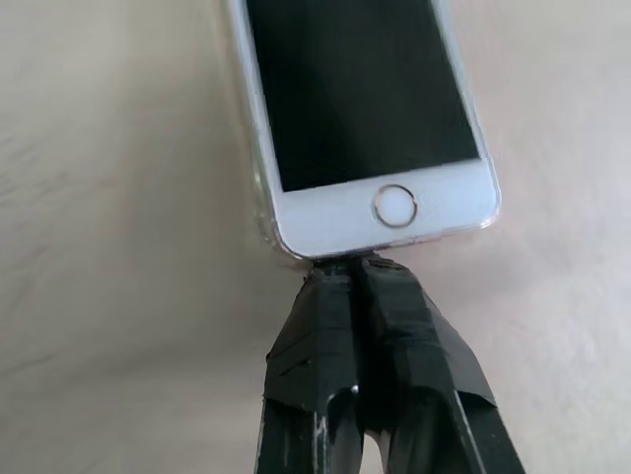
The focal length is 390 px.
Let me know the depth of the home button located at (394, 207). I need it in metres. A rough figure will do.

0.10 m.

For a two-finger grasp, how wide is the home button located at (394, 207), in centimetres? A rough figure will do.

1 cm, roughly.

